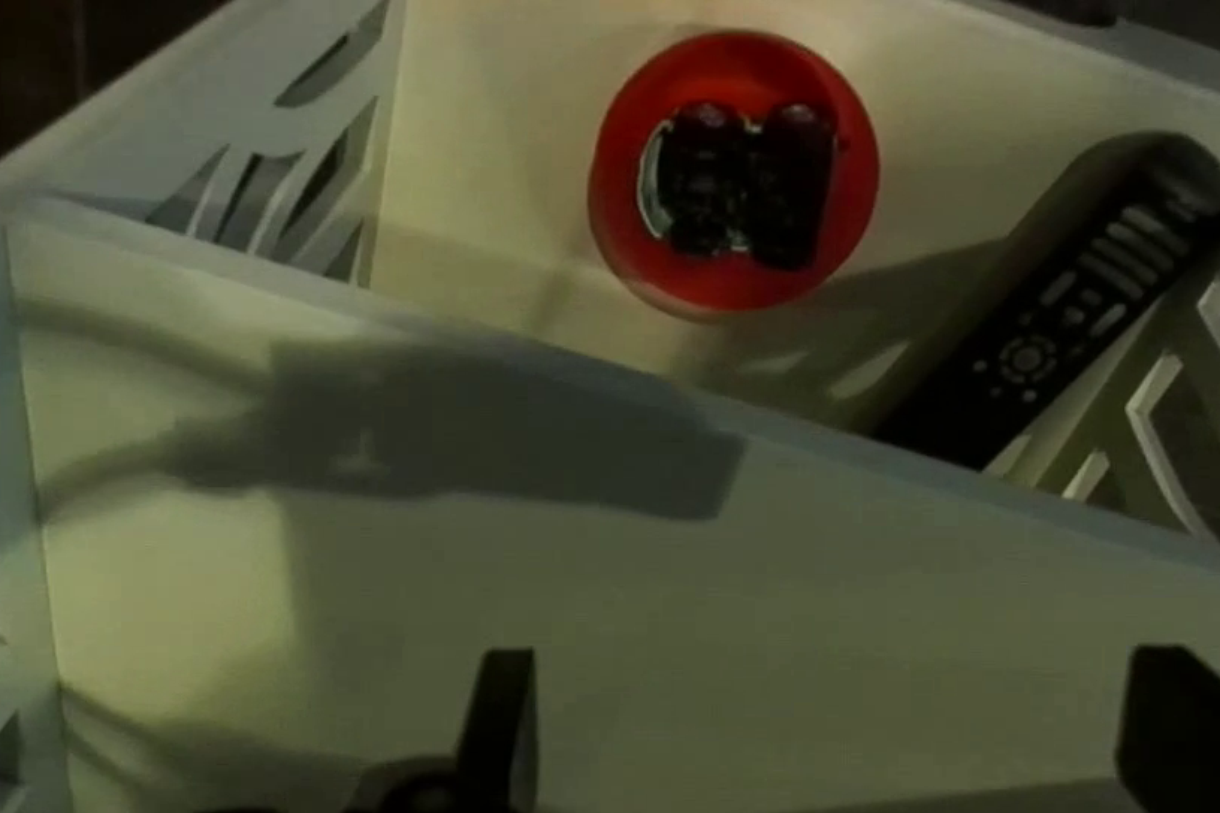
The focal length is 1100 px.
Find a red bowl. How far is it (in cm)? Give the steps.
Position in the image: (736, 277)
Opposite edges: (589, 171), (878, 171)
Apparent size = 878 - 589 = 289 px
Real size: about 12.1 cm
Distance from the camera = focal length * real size / apparent size = 1100 * 12.1 / 289 = 46.1 cm
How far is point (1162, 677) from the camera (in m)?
0.148
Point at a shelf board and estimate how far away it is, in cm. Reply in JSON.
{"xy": [712, 597], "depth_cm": 25.2}
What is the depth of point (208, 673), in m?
0.287
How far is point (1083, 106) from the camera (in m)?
0.469
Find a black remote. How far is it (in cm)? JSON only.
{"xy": [1041, 322], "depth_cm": 50.7}
